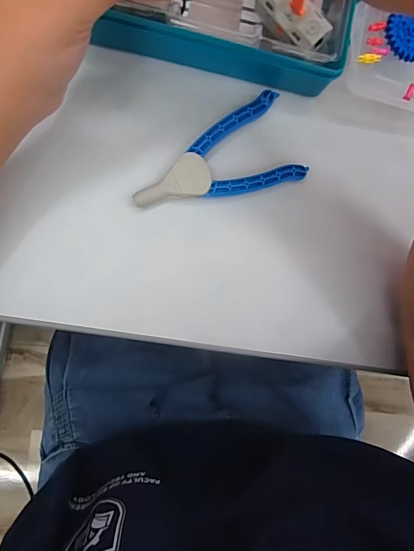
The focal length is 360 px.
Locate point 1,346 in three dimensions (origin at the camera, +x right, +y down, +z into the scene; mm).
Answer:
(-473, 163, 822)

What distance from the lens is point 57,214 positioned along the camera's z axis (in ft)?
0.883

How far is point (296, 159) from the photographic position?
289 mm

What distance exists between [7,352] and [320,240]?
2.667 ft

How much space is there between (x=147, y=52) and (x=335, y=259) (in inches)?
8.52

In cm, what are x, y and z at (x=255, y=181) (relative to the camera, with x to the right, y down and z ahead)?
(3.7, -7.1, 27.0)

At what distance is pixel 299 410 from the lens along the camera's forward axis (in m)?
0.403

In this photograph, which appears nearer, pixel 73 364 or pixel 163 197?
pixel 163 197

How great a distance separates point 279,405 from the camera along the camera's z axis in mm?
407

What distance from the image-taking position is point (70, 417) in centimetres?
41.2

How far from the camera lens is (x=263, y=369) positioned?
427mm

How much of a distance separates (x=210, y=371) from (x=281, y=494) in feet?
0.658

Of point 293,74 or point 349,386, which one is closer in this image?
point 293,74

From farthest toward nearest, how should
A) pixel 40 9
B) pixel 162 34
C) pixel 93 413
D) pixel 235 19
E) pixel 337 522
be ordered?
pixel 93 413, pixel 235 19, pixel 162 34, pixel 337 522, pixel 40 9

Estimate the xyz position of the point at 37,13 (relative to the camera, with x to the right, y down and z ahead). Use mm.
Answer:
(-74, -115, 157)

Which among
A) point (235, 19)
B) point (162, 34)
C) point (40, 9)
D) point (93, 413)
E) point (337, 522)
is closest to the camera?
point (40, 9)

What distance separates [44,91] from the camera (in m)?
0.188

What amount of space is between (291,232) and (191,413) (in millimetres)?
237

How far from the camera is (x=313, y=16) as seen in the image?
0.797 feet

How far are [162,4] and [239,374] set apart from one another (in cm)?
36.1

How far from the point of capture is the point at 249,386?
421mm

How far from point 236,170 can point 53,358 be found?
32.4cm

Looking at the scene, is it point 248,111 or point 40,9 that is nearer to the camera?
point 40,9
